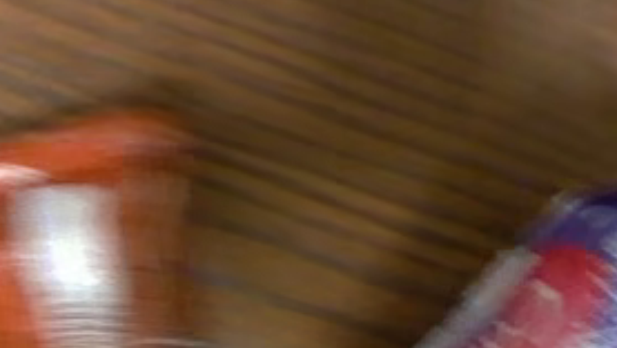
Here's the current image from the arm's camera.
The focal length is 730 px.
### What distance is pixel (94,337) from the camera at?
0.156m

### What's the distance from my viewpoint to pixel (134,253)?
0.160m

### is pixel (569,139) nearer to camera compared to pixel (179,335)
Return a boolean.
False

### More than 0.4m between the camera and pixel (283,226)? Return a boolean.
False

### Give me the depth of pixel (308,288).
0.168m

